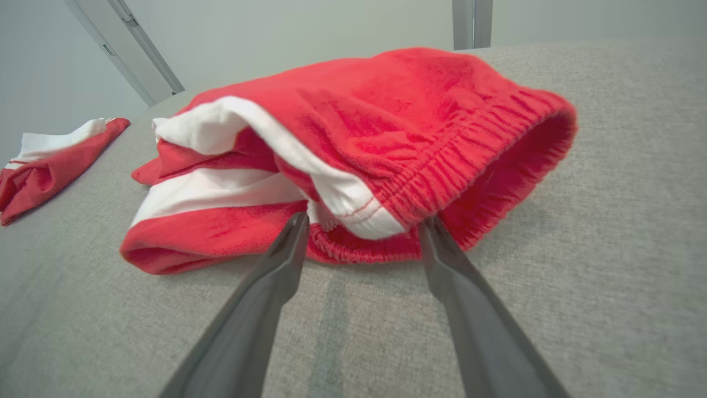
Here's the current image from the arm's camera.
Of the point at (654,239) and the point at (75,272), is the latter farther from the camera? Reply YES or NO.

YES

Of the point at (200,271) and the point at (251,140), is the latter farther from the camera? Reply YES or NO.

NO

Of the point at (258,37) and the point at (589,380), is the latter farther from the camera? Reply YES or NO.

NO

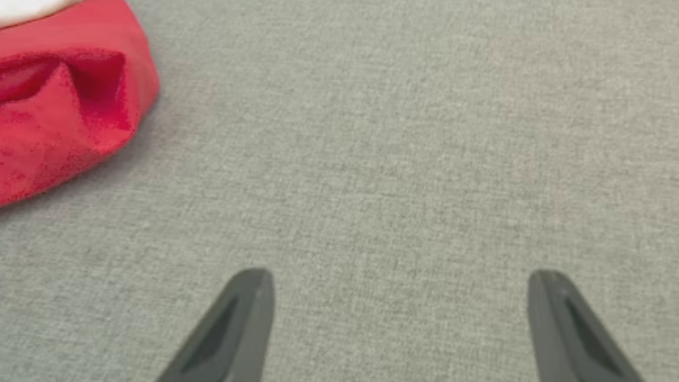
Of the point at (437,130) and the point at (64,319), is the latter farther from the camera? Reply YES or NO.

NO

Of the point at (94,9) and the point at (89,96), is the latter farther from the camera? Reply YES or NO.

NO

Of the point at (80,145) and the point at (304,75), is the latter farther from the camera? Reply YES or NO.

YES

